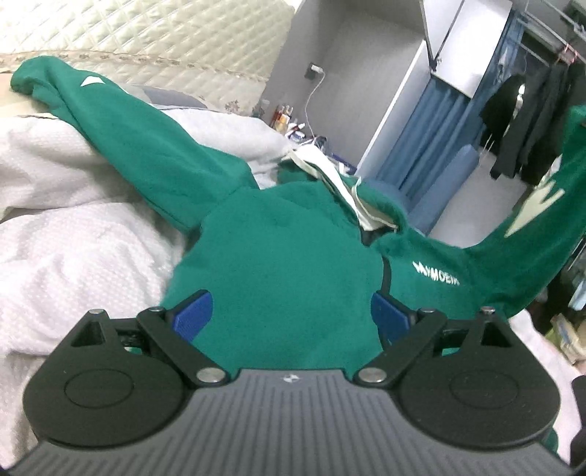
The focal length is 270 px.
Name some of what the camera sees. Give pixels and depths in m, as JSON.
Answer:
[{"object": "green zip-up hooded jacket", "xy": [285, 249], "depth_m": 0.322}, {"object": "quilted headboard", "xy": [164, 37], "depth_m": 0.530}, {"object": "white bedding", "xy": [73, 249], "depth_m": 0.220}, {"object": "cream-lined hood", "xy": [337, 180], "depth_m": 0.514}]

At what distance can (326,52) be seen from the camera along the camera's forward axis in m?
1.222

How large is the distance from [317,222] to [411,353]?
1.090 ft

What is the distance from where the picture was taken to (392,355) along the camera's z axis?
0.223 feet

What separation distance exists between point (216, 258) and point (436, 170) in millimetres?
1932

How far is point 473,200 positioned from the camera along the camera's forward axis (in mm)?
1818

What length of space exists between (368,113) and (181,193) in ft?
3.946

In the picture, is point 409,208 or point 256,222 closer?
point 256,222

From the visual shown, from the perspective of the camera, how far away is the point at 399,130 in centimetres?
171.4

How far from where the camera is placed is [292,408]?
49 mm

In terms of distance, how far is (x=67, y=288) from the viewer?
0.181 meters

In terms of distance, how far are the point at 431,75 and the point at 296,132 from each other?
1212mm

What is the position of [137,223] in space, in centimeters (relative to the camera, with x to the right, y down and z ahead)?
(-19.7, -0.9, 30.6)

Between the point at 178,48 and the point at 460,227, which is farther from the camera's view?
the point at 460,227

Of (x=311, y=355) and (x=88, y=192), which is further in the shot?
(x=88, y=192)

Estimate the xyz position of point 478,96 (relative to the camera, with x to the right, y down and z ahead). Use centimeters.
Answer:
(131.2, -95.7, 143.5)

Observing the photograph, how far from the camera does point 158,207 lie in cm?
28.8

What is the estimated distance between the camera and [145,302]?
234 mm
